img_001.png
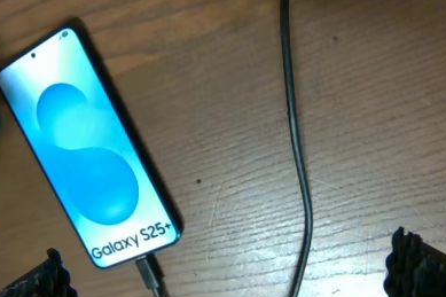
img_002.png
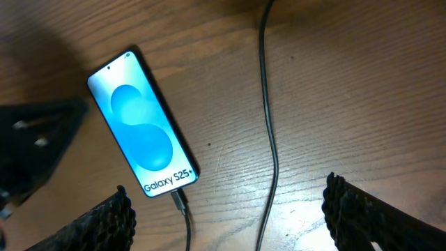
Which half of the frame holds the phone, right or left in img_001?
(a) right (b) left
b
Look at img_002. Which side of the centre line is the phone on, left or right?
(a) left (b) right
a
